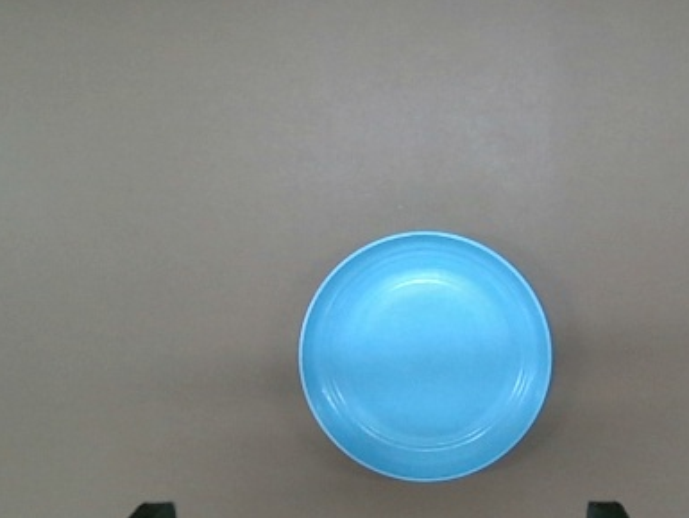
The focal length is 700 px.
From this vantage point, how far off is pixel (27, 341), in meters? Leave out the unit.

0.609

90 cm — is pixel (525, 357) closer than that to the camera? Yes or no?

Yes

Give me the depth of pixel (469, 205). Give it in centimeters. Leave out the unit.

55.3

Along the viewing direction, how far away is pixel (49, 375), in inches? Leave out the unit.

23.9

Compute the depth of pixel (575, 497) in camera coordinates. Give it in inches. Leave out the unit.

21.7

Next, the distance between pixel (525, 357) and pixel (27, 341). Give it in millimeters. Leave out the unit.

411

